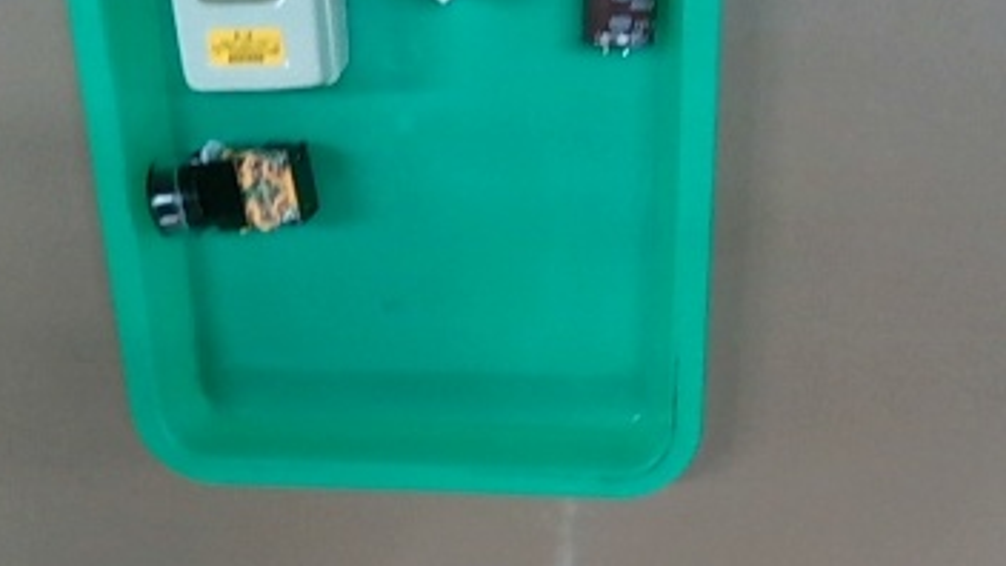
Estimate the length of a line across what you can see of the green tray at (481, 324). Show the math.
True size ≈ 26.1 cm
Edge pixels: (81, 81), (715, 81)
Apparent size = 715 - 81 = 634 px
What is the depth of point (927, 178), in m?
0.47
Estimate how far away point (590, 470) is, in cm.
51.4
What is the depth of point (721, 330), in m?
0.50
